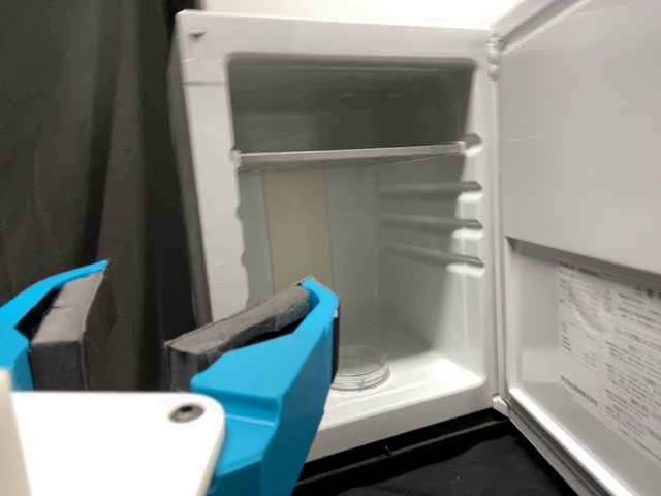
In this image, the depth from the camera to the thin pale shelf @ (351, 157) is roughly 39.0 cm.
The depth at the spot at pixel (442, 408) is 44.8 cm.
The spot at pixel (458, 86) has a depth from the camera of 43.4 cm.
